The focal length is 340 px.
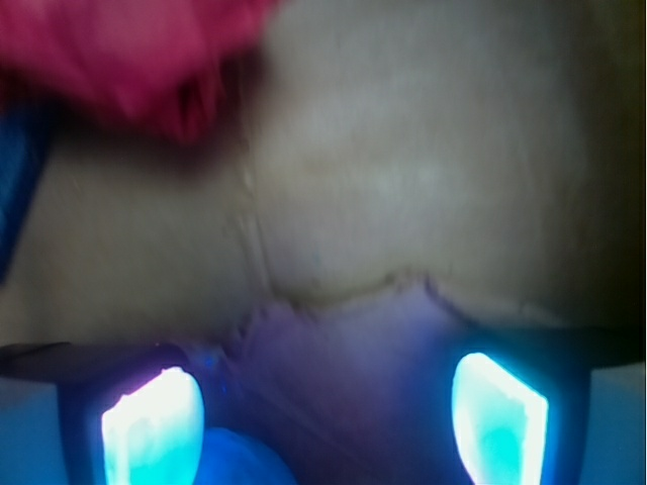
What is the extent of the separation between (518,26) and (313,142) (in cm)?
5.3

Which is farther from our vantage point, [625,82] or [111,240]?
[111,240]

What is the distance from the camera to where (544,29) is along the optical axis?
0.07m

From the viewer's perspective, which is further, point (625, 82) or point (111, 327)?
point (111, 327)

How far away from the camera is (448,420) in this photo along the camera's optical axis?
7.5 cm

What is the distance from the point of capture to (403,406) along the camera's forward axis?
0.08 metres

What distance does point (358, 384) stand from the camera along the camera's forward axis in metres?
0.08

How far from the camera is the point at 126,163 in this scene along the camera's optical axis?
8.2 centimetres

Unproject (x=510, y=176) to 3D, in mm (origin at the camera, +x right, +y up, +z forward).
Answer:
(45, 16, 73)

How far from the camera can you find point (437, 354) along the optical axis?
0.07 meters

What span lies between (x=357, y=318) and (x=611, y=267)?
0.189ft

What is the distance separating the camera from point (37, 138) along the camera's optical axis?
0.08 meters

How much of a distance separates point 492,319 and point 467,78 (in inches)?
2.18

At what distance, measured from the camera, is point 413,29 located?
7.4cm

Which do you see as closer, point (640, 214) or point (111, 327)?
point (640, 214)

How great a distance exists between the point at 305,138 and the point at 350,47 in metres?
0.02

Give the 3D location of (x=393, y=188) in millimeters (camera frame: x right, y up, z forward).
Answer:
(20, 14, 77)

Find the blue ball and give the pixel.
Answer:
(241, 460)
